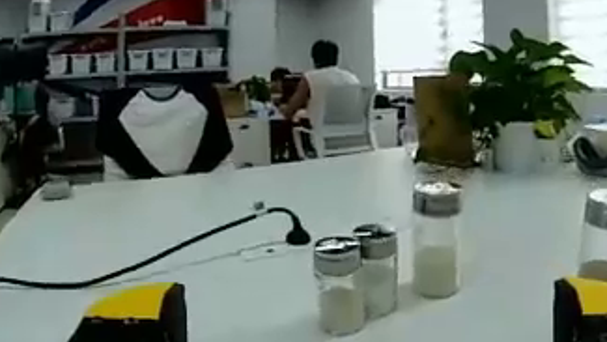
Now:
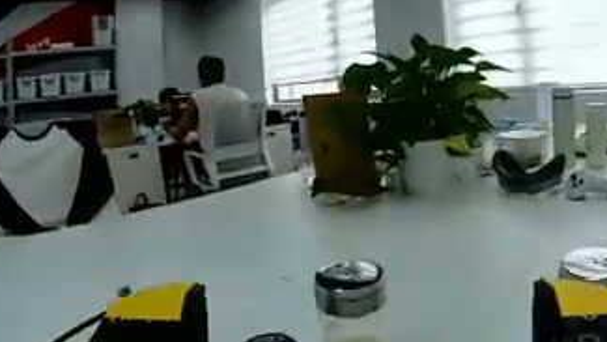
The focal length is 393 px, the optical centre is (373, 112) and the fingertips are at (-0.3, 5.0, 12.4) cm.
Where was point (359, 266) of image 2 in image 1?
[446, 186]
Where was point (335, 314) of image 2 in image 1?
[424, 213]
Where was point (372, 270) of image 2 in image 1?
[455, 188]
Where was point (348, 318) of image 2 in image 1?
[432, 217]
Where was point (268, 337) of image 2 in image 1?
[374, 226]
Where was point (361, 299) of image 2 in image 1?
[444, 201]
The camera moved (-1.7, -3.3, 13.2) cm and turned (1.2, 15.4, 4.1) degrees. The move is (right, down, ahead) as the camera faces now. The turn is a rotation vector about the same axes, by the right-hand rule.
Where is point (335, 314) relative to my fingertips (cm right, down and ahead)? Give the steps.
Same point in image 1: (424, 213)
Lens distortion: too large to triangulate
Depth by eye ≈ 25.0 cm
Right of the camera ≈ -2.7 cm
Down from the camera ≈ 14.3 cm
From the fingertips = (right, down, depth) − fingertips = (-2.7, 14.3, 25.0) − (-0.3, 5.0, 12.4) = (-2.4, 9.3, 12.6) cm
Would the fingertips close on that exact spot? no
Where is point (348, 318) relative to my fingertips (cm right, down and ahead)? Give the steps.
Same point in image 1: (432, 217)
Lens distortion: too large to triangulate
Depth by eye ≈ 25.0 cm
Right of the camera ≈ -1.8 cm
Down from the camera ≈ 14.6 cm
From the fingertips = (right, down, depth) − fingertips = (-1.8, 14.6, 25.0) − (-0.3, 5.0, 12.4) = (-1.5, 9.6, 12.6) cm
Would the fingertips close on that exact spot? no
